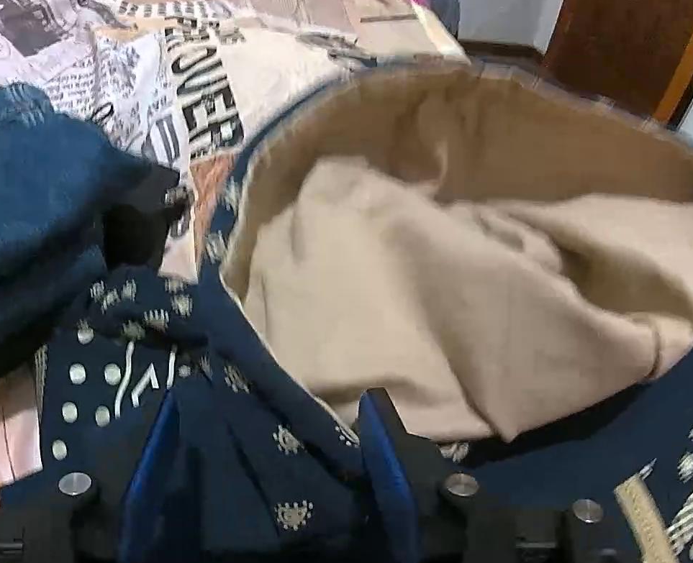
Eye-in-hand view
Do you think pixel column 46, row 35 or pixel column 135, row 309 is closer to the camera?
pixel column 135, row 309

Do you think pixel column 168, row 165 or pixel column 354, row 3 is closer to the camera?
pixel column 168, row 165

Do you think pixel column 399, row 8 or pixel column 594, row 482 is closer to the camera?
pixel column 594, row 482

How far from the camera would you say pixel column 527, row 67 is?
193.9 cm

